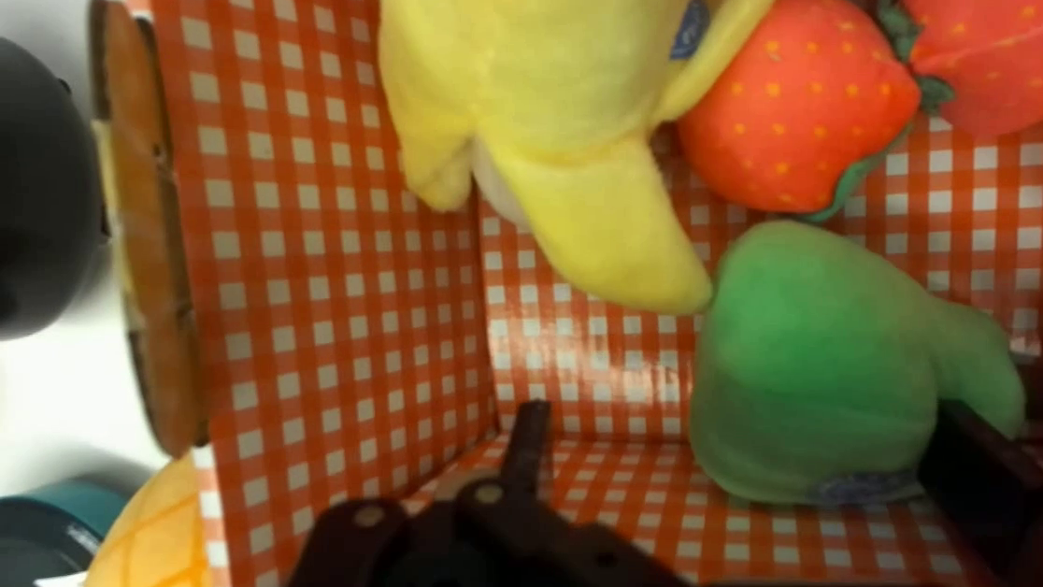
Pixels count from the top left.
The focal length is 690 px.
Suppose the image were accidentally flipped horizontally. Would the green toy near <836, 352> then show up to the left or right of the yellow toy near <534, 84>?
left

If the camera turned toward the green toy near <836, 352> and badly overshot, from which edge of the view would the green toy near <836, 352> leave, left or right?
left

